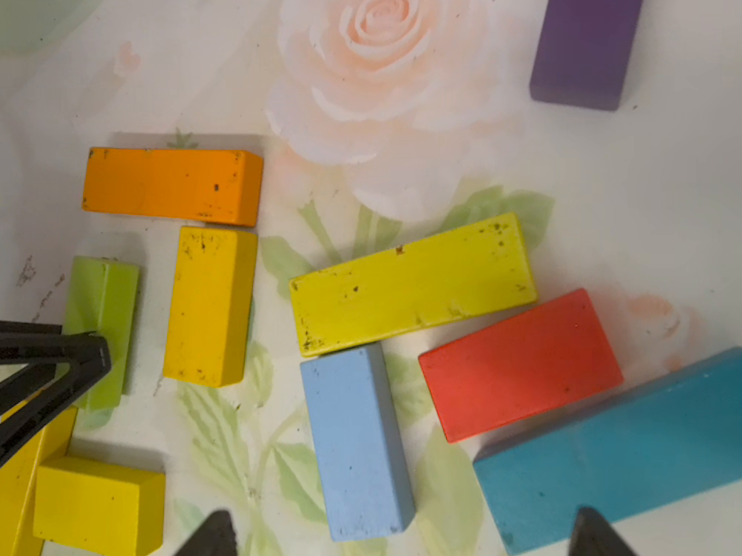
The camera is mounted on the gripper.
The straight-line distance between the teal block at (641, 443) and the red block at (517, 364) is 41 mm.
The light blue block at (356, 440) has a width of 32 mm.
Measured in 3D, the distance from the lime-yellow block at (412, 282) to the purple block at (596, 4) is 105 mm.
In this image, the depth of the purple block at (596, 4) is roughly 161 mm.
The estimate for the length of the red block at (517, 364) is 59 mm.
